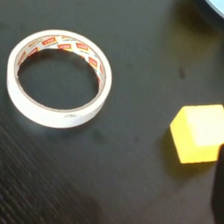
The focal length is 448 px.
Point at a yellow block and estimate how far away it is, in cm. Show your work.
Location: (201, 132)
Opposite edges: (193, 105), (211, 161)
Span in the image = √((211 - 193)² + (161 - 105)²) = 59 px
Real span ≈ 4.8 cm
Depth = focal length · real span / span in the image = 448 · 4.8 / 59 = 36.4 cm
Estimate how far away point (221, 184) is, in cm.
10.9
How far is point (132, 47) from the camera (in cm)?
42.1
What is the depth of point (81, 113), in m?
0.350
